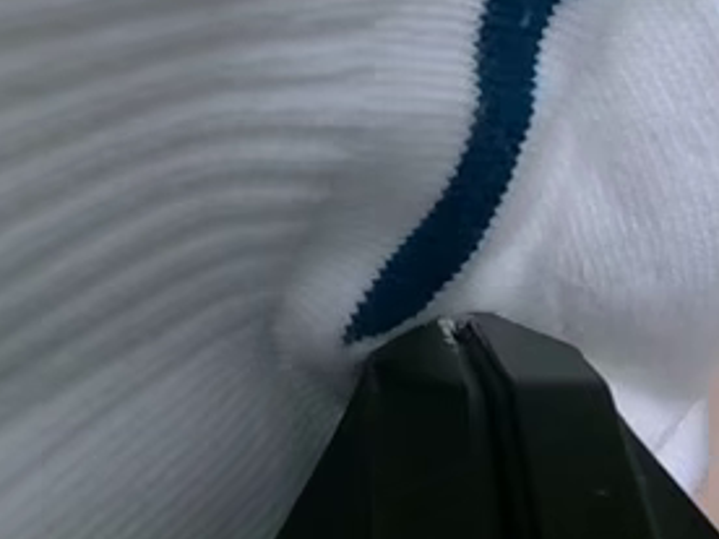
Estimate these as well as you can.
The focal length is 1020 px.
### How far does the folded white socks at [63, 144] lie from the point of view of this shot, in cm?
6.6 centimeters

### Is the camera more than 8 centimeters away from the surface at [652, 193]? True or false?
True

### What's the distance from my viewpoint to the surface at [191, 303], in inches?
3.2 inches

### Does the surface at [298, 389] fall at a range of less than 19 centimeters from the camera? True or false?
True

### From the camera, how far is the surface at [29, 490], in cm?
7.3 centimeters

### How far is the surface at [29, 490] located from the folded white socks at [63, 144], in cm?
2.5 centimeters

